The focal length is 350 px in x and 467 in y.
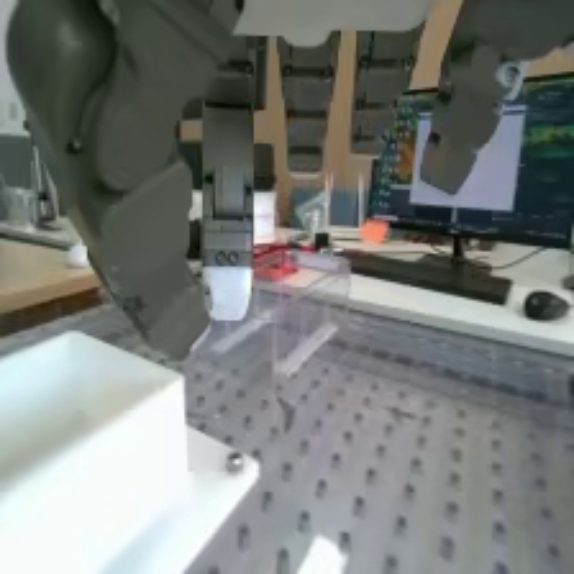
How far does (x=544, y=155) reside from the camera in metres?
0.891

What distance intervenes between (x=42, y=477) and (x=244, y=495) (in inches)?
4.36

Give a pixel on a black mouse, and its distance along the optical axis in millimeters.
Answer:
(547, 306), 698 millimeters

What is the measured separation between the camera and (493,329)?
669 mm

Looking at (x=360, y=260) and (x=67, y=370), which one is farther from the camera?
(x=360, y=260)

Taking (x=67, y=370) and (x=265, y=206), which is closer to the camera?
(x=67, y=370)

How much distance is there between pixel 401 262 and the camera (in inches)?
40.53

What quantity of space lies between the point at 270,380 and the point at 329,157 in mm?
2841

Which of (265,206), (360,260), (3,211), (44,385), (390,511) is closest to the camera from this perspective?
(44,385)

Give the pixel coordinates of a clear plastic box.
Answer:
[311, 298]

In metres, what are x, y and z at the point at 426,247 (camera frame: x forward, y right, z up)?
(1.284, 0.498, 0.107)

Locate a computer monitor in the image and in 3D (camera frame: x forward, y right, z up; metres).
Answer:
(547, 167), at (0.887, 0.654, 0.227)

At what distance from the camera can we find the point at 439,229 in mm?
1041

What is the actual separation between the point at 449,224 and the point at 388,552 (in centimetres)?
96.5

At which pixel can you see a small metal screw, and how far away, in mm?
(237, 462), 211 mm

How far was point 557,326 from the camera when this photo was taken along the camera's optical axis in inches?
26.85

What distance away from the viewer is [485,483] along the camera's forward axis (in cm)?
22.8

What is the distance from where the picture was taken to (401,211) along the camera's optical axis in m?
1.106

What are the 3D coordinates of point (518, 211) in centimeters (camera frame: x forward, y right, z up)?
(92.4, 60.6, 14.9)

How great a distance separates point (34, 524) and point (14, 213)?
1941 millimetres

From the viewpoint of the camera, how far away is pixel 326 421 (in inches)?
11.07

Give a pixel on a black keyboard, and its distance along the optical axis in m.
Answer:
(431, 275), 0.920 m
